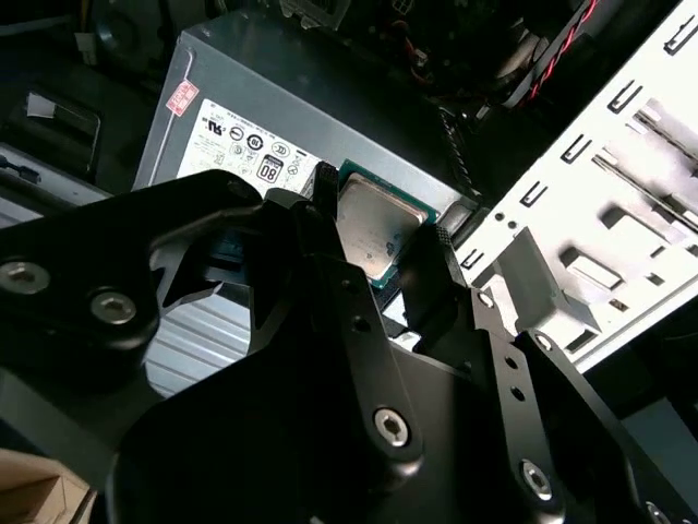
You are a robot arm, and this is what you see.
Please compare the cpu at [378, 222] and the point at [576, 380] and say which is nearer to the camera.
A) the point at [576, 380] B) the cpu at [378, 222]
A)
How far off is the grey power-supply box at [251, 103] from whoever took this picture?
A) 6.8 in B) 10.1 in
A)
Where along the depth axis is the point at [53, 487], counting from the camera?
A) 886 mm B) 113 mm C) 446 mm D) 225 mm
A)
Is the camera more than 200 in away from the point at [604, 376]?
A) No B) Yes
A)
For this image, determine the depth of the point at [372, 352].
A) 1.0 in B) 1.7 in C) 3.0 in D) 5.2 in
C)
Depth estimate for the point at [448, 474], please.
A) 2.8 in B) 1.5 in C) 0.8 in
A)
